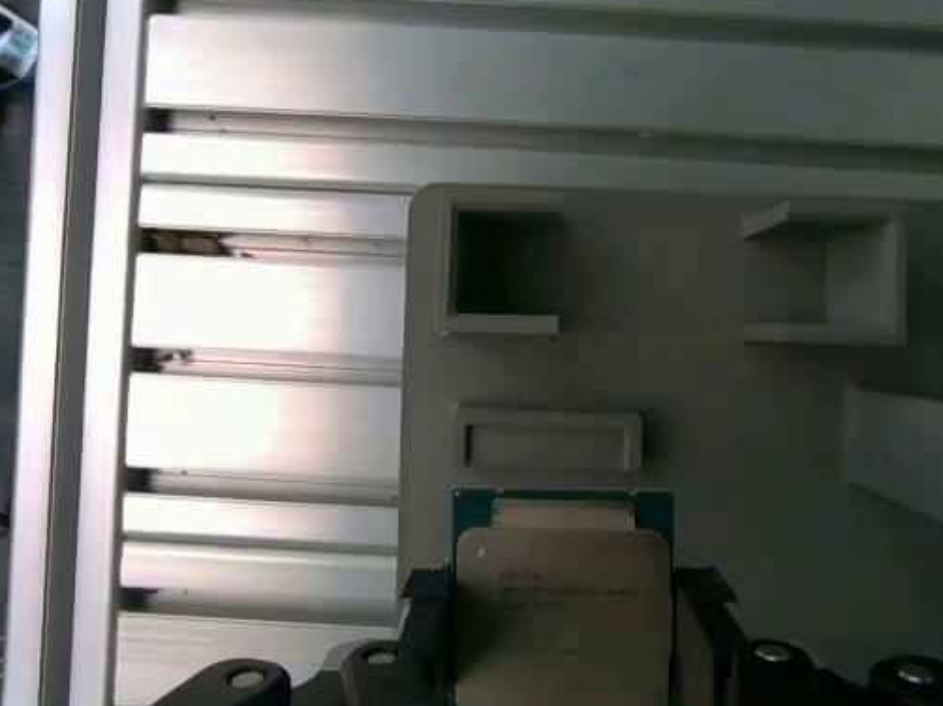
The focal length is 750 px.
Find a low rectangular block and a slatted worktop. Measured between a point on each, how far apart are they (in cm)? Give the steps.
Low rectangular block: pixel (545, 438), depth ~ 22.5 cm
Slatted worktop: pixel (481, 59), depth ~ 24.4 cm
Gap across the image ~ 12.3 cm
Depth gap = 24.4 - 22.5 = 1.9 cm
Straight-line distance = sqrt(gap across the image**2 + depth gap**2) = sqrt(12.3**2 + 1.9**2) = 12.4 cm
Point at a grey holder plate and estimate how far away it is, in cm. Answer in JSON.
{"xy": [742, 415], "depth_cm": 23.7}
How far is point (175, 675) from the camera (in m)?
0.244
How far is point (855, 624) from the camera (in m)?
0.237
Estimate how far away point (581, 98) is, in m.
0.244
